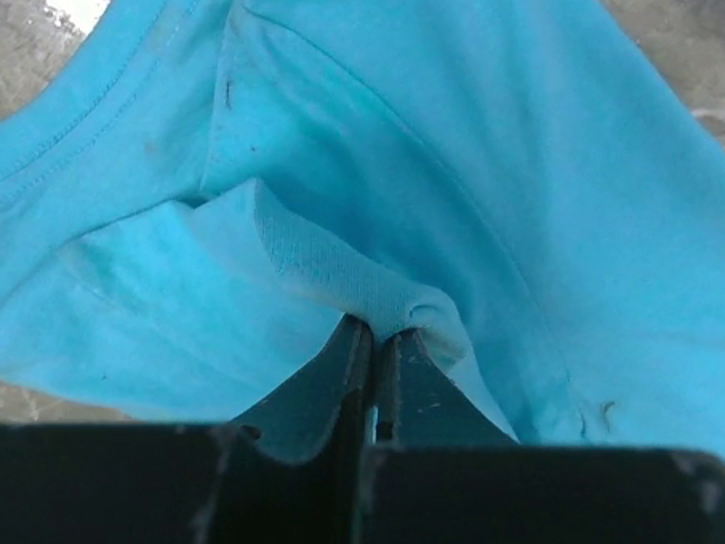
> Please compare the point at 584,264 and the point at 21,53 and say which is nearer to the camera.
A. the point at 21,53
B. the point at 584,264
A.
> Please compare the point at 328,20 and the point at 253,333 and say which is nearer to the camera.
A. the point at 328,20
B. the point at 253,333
A.
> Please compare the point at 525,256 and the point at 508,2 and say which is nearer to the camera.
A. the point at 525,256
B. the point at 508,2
B.
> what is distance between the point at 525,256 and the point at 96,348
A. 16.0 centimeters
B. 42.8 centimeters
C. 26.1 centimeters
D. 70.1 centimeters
A.
